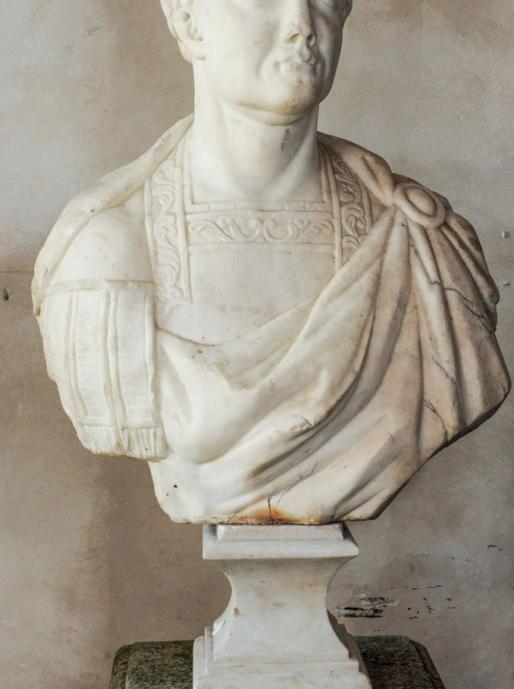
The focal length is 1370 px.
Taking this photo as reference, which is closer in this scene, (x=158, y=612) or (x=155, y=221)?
(x=155, y=221)

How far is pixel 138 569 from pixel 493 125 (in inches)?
57.2

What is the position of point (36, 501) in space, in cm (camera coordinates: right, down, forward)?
(-55, 39, 345)

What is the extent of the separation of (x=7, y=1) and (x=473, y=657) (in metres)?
2.05

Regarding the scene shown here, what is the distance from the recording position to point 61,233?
2571mm

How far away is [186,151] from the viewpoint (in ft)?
8.52

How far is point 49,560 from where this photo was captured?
347 cm

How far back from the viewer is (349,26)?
11.3 ft

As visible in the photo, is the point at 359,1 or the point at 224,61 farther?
the point at 359,1

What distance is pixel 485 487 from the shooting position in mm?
3569

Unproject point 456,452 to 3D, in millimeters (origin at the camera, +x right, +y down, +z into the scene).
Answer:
(517, 279, 3554)

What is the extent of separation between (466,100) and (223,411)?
55.8 inches

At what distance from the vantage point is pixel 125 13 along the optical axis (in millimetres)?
3364

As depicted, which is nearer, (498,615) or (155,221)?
(155,221)

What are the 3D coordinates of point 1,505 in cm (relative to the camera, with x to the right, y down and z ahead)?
(-64, 40, 344)

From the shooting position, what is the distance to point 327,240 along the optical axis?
2534 mm

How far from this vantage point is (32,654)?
348 centimetres

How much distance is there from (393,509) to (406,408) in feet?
3.58

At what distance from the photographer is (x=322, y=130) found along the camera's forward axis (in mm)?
3463

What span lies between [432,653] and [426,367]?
1.29 metres

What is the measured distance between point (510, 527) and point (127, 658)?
3.80 feet
